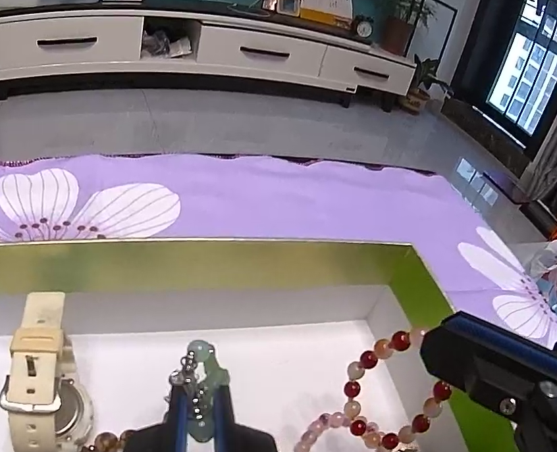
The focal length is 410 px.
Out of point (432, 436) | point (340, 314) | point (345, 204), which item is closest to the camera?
point (432, 436)

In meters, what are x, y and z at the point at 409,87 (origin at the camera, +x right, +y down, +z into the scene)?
(0.766, -0.804, 2.146)

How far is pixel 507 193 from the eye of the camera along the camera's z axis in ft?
6.352

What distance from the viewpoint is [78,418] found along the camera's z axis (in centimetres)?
15.4

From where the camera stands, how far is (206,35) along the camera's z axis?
155.2cm

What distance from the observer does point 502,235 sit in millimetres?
1580

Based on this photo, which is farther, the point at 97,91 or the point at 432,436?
the point at 97,91

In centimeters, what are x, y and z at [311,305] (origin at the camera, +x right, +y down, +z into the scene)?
(2.1, 4.8, 24.6)

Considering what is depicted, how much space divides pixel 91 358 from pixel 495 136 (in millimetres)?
2795

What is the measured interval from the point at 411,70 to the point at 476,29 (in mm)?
870

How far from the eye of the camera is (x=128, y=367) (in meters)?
0.198

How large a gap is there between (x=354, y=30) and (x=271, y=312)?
2.091m

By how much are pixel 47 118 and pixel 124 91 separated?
396 mm

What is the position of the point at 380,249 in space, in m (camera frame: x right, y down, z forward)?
(0.059, 0.012, 0.231)

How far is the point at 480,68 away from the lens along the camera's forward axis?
8.329ft

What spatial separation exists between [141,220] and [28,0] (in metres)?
1.469

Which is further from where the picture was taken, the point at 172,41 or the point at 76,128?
the point at 172,41

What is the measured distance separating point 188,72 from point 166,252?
1.628m

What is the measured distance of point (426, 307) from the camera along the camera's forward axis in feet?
0.734

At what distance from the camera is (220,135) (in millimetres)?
1463

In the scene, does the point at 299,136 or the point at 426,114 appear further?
the point at 426,114

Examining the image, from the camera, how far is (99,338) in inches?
8.11

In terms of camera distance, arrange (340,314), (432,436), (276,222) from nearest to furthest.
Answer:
1. (432,436)
2. (340,314)
3. (276,222)
